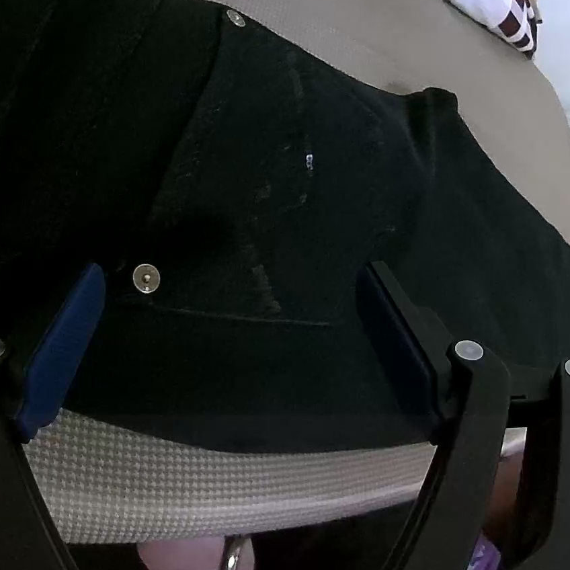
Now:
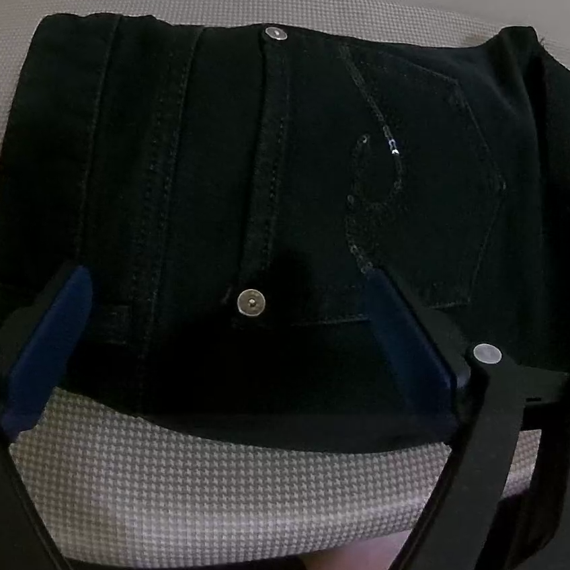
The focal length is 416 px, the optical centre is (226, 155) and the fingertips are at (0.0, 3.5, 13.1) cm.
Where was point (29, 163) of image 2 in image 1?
out of view
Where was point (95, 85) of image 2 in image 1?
[45, 5]
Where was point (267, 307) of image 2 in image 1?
[160, 287]
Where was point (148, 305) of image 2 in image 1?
[40, 256]
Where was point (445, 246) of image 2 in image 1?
[328, 268]
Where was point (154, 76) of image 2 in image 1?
[104, 17]
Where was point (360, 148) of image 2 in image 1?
[280, 154]
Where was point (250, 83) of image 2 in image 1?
[198, 57]
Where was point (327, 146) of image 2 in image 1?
[251, 142]
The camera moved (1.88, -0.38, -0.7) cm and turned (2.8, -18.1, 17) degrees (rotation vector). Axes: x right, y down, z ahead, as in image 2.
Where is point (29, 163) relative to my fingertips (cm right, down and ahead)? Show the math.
Same point in image 1: out of view, so can't triangulate
Depth by eye ≈ 13.8 cm
Right of the camera ≈ -7.1 cm
Down from the camera ≈ 0.3 cm
From the fingertips = (right, down, depth) − fingertips = (-7.1, 0.3, 13.8) − (0.0, 3.5, 13.1) = (-7.1, -3.2, 0.7) cm
Between the fingers? no
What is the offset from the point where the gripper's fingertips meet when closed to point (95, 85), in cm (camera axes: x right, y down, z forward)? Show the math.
Same point in image 1: (45, 5)
Lens distortion: too large to triangulate
Depth by eye ≈ 15.1 cm
Right of the camera ≈ -5.0 cm
Down from the camera ≈ -2.7 cm
From the fingertips = (right, down, depth) − fingertips = (-5.0, -2.7, 15.1) − (0.0, 3.5, 13.1) = (-5.0, -6.2, 2.0) cm
Between the fingers? no
